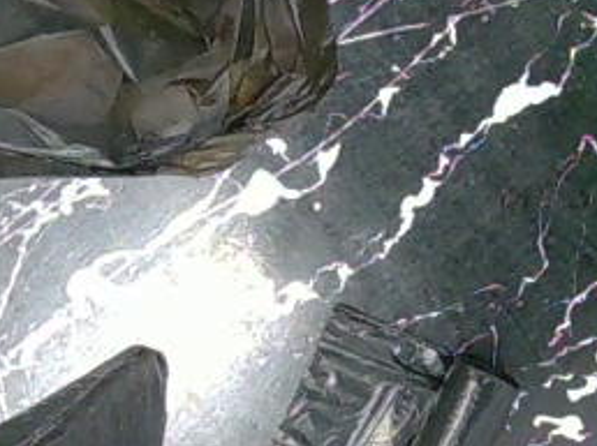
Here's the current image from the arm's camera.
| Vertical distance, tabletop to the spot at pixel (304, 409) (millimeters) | 0 |
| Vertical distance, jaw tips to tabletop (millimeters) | 217 |
